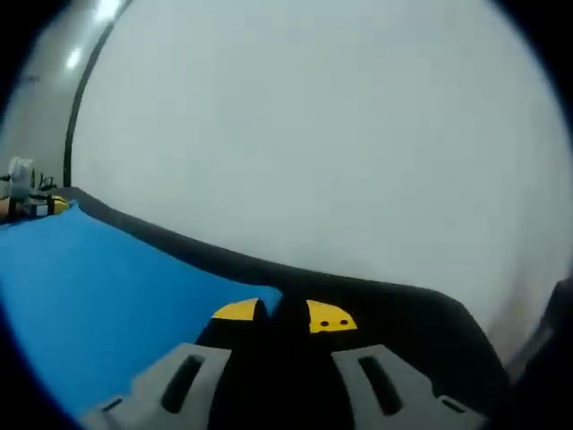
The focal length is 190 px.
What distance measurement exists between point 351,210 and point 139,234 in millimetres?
278

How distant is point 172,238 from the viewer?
0.728 feet

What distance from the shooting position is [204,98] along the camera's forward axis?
0.19 metres

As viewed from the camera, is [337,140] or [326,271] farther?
[326,271]

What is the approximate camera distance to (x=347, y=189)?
175 millimetres

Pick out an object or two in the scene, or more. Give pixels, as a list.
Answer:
- cloth [98, 296]

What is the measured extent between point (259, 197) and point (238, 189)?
1.03 inches

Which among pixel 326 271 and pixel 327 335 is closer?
pixel 327 335

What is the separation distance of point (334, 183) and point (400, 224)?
0.08 m

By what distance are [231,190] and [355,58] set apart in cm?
20.5

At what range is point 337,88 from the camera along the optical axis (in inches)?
6.07

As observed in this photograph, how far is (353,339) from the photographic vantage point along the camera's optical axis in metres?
0.06

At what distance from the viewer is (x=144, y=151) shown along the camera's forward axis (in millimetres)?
236

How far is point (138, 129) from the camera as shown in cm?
23.3

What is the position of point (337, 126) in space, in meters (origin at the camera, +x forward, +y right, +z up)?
(0.164, 0.050, 0.084)

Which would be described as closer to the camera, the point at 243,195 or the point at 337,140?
the point at 337,140

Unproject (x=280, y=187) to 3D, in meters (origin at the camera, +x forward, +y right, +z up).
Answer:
(0.191, -0.004, 0.027)

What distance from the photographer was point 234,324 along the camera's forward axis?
0.251ft
